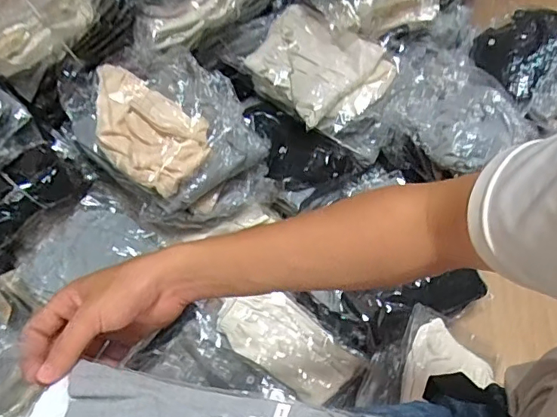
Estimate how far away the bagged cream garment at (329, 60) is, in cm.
95.4
